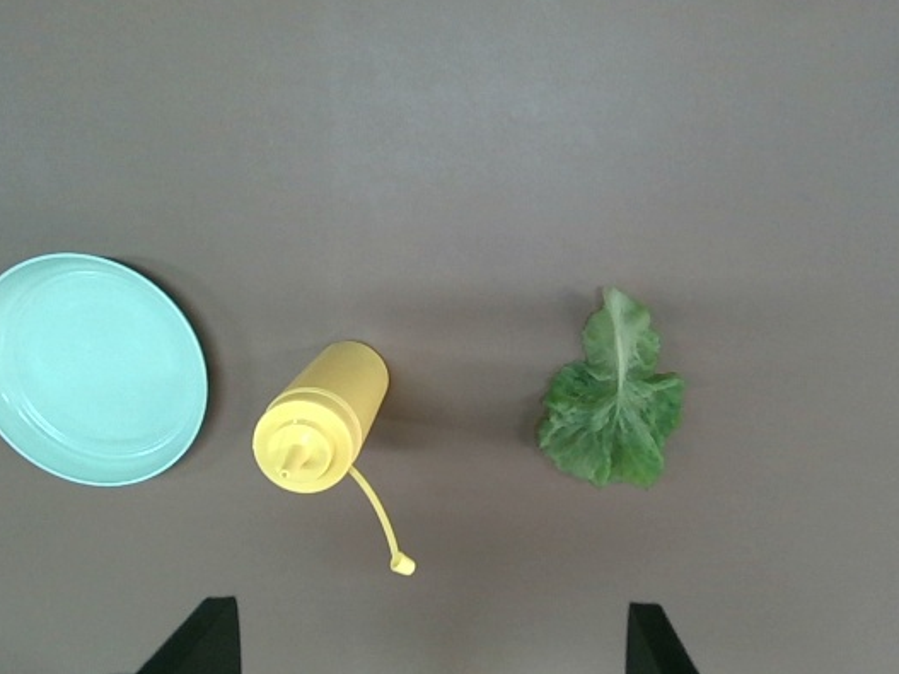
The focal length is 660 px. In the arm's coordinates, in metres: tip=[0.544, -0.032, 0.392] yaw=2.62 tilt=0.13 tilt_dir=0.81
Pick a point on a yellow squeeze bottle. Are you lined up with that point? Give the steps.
Yellow squeeze bottle: pixel (311, 434)
Spot straight below the gripper: (480, 331)
Offset right in the picture ≈ -0.097 m
Offset up in the picture ≈ -0.030 m
Picture right, in the arm's axes = (cos(yaw), sin(yaw)) = (cos(2.62), sin(2.62)) = (-0.867, 0.498)
Picture up, in the arm's axes = (-sin(yaw), cos(yaw)) = (-0.498, -0.867)
Move = offset right × picture right + offset up × picture up = -0.097 × (-0.867, 0.498) + (-0.030) × (-0.498, -0.867) = (0.099, -0.022) m
Target = tip + move = (0.544, -0.032) + (0.099, -0.022) = (0.643, -0.054) m
Length of the move = √(0.099² + (-0.022)²) = 0.101 m
Lined up (within 0.02 m)? 0.101 ≥ 0.02, so no
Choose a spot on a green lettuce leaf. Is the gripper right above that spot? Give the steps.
Green lettuce leaf: pixel (613, 408)
Spot straight below the gripper: (480, 331)
Offset right in the picture ≈ 0.109 m
Offset up in the picture ≈ -0.063 m
Picture right, in the arm's axes = (cos(yaw), sin(yaw)) = (cos(2.62), sin(2.62)) = (-0.867, 0.498)
Picture up, in the arm's axes = (-sin(yaw), cos(yaw)) = (-0.498, -0.867)
Move = offset right × picture right + offset up × picture up = 0.109 × (-0.867, 0.498) + (-0.063) × (-0.498, -0.867) = (-0.063, 0.109) m
Target = tip + move = (0.544, -0.032) + (-0.063, 0.109) = (0.481, 0.077) m
Length of the move = √((-0.063)² + 0.109²) = 0.126 m
Lined up (within 0.02 m)? 0.126 ≥ 0.02, so no
